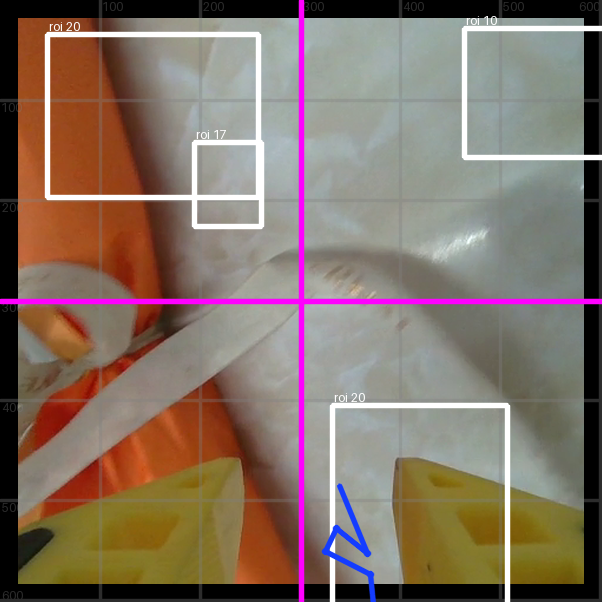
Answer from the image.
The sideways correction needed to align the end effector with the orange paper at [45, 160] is 100 millimetres to the left.
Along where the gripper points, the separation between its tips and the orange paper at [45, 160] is 108 millimetres.
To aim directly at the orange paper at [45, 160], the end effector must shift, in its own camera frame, up.
